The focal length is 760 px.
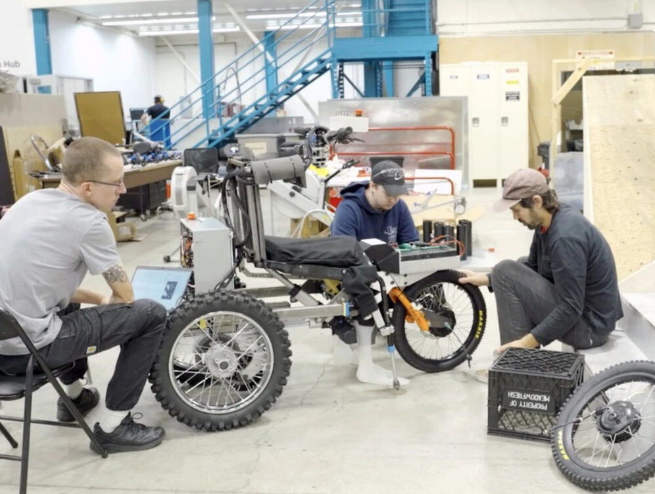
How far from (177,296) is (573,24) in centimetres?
1117

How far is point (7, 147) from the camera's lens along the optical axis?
8.16 metres

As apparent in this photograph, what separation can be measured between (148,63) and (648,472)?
1982 centimetres

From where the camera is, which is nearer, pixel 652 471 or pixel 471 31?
pixel 652 471

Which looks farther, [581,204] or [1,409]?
[581,204]

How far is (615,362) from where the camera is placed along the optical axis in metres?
3.24

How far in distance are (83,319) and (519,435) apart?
70.5 inches

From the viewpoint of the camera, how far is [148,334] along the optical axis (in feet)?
9.91

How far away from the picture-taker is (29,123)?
358 inches

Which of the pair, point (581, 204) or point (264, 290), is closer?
point (264, 290)

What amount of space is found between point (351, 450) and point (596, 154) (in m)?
3.08

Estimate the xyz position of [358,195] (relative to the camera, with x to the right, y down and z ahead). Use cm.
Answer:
(17, -27, 404)

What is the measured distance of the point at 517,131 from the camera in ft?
40.2

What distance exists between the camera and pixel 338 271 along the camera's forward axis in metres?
3.48

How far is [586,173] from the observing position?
5.11 metres

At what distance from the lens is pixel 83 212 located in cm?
284

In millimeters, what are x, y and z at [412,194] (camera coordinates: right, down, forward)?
(774, -482, 6944)

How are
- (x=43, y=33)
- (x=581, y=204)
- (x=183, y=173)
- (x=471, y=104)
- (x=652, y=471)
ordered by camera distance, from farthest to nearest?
(x=43, y=33) → (x=471, y=104) → (x=581, y=204) → (x=183, y=173) → (x=652, y=471)

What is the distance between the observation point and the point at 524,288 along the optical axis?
11.3ft

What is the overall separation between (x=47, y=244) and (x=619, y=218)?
3538 mm

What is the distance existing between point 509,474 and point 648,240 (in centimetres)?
247

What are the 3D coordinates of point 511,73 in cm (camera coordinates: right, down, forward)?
(296, -278, 1217)

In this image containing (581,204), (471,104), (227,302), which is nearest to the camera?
(227,302)
